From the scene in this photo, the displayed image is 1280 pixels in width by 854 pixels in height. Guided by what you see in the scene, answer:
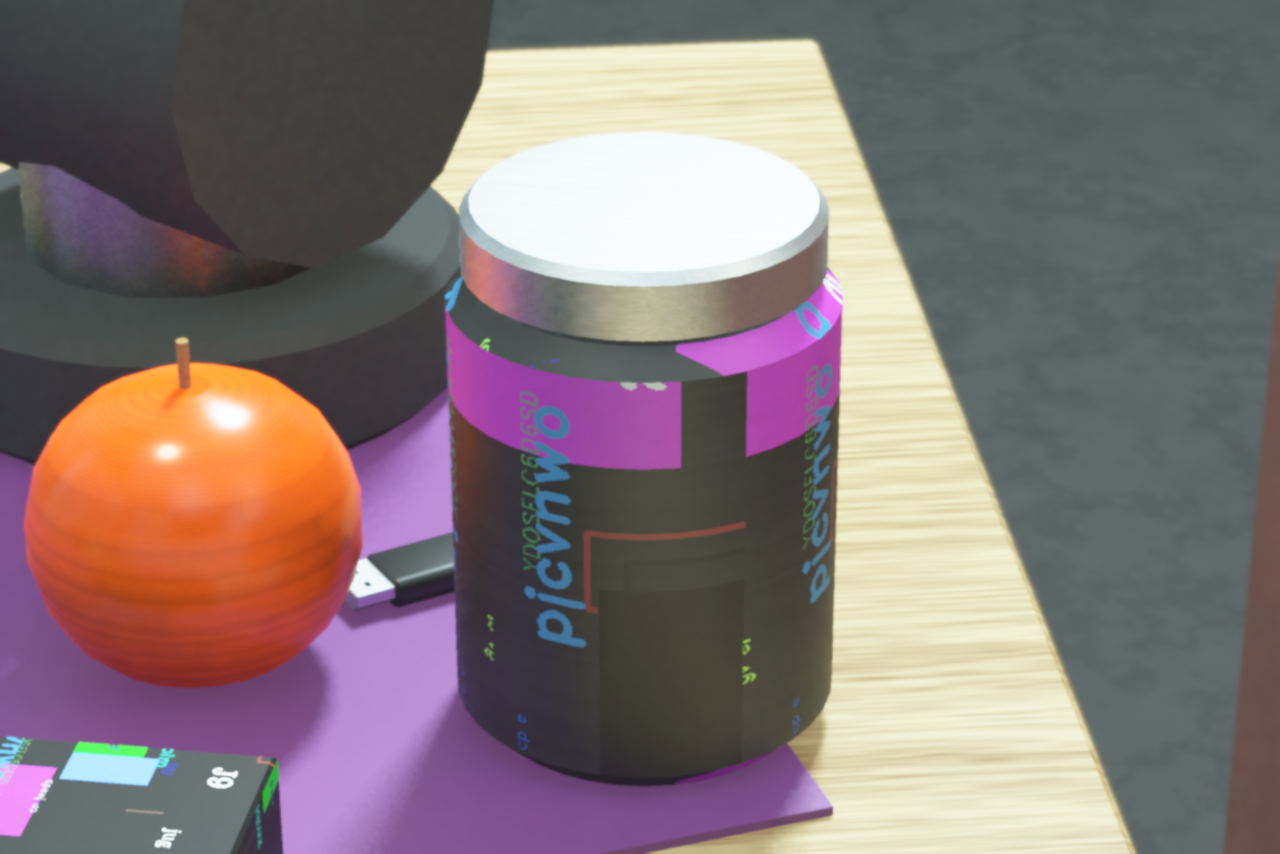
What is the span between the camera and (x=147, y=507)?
65.1 centimetres

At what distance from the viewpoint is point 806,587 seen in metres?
0.647

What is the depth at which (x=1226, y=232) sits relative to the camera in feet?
9.692

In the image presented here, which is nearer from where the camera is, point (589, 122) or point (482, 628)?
point (482, 628)

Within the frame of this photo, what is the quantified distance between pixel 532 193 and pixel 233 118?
11.9 centimetres

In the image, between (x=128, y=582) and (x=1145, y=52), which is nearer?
(x=128, y=582)

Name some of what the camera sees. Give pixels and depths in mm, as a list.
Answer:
- jar [644, 455]: 615 mm

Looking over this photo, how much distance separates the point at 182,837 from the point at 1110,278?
233.8cm

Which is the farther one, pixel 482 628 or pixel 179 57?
pixel 179 57

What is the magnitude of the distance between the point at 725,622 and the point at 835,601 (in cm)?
9.2

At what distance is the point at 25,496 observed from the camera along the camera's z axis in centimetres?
76.3

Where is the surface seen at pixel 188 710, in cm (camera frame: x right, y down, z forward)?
(-9.2, 5.8, 68.1)

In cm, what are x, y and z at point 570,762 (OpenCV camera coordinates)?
(-1.4, 6.5, 64.9)

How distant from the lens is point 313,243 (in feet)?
2.502

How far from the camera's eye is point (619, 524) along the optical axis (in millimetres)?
622

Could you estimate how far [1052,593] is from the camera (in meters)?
2.387

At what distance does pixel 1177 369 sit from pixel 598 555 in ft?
6.993

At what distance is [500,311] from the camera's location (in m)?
0.619
